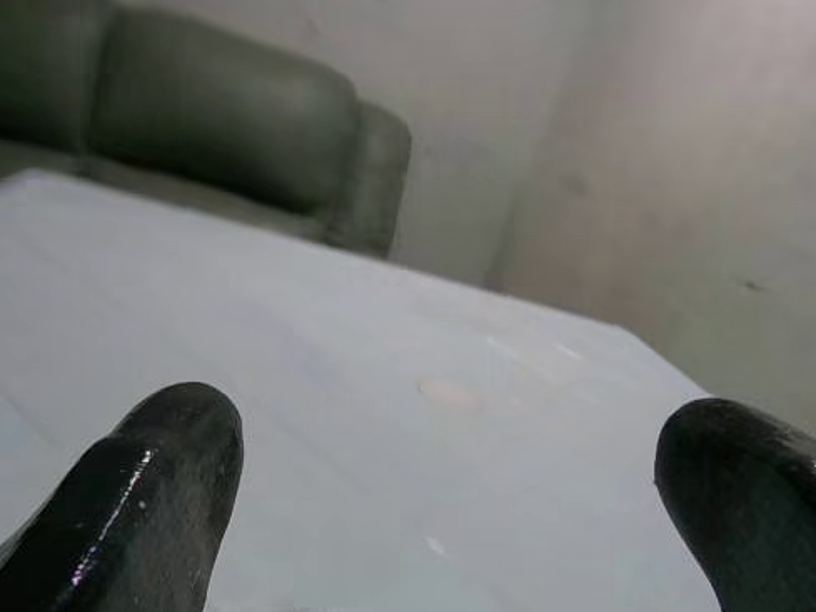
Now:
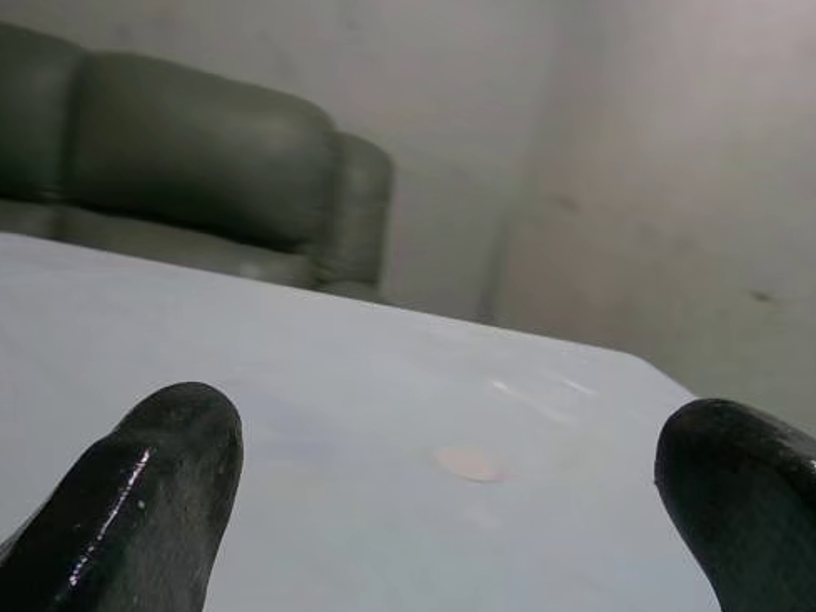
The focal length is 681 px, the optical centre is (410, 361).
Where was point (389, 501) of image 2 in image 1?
[393, 420]
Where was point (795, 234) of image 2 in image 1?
[785, 225]
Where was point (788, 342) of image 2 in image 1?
[770, 327]
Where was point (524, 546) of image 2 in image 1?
[505, 465]
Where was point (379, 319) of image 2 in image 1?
[390, 278]
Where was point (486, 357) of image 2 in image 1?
[485, 319]
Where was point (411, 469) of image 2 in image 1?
[412, 399]
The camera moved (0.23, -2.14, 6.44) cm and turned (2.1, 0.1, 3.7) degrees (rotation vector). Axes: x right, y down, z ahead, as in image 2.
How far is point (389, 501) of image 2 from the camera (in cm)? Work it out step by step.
In image 1: (393, 420)
Lens distortion: small
Without the rotation = (393, 420) rotated by (-2.1, -0.1, -3.7) degrees = (396, 446)
Parallax in y = 446 − 501 = -55 px
Pixels from centre = 446 − 361 = 85 px
Depth = (focal length × move down − pixels from centre × move ahead) ÷ parallax = (681 × (-2.14) − 85 × 6.44) ÷ (-55) = (-1457.34 − 547.4) ÷ (-55) = -2004.74 ÷ (-55) = 36.4 cm
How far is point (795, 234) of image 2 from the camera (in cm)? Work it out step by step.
In image 1: (785, 225)
Lens distortion: small
Without the rotation = (785, 225) rotated by (-2.1, -0.1, -3.7) degrees = (772, 227)
Parallax in x = 772 − 795 = -23 px
Pixels from centre = 772 − 410 = 362 px
Depth = (focal length × move right − pixels from centre × move ahead) ÷ parallax = (681 × 0.23 − 362 × 6.44) ÷ (-23) = (156.63 − 2331.28) ÷ (-23) = -2174.65 ÷ (-23) = 94.5 cm
